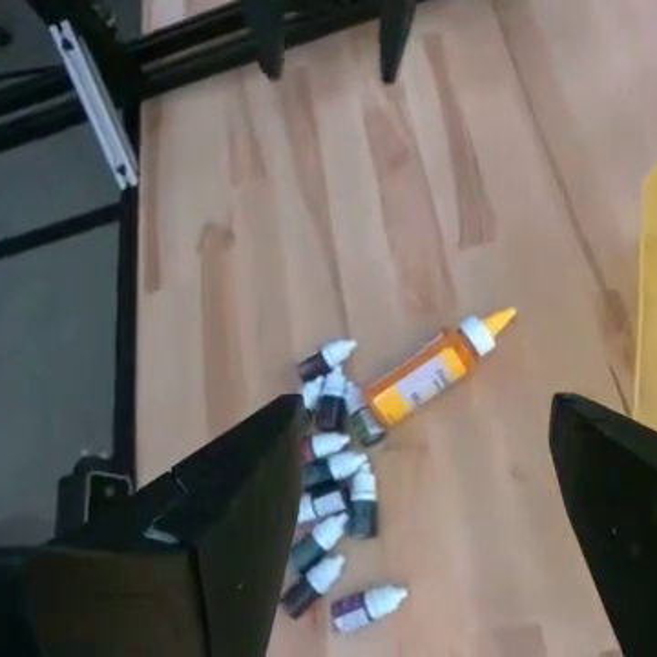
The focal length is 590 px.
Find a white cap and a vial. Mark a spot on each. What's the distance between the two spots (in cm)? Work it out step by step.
White cap: at (473, 329), depth ≈ 40.4 cm
Vial: at (320, 577), depth ≈ 38.1 cm
Difference across the image ≈ 19.0 cm
Depth difference = 40.4 - 38.1 = 2.3 cm
Straight-line distance = √(difference across the image² + depth difference²) = √(19.0² + 2.3²) = 19.1 cm
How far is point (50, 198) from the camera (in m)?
1.840
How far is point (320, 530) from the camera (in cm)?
39.3
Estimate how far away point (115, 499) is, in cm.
42.5
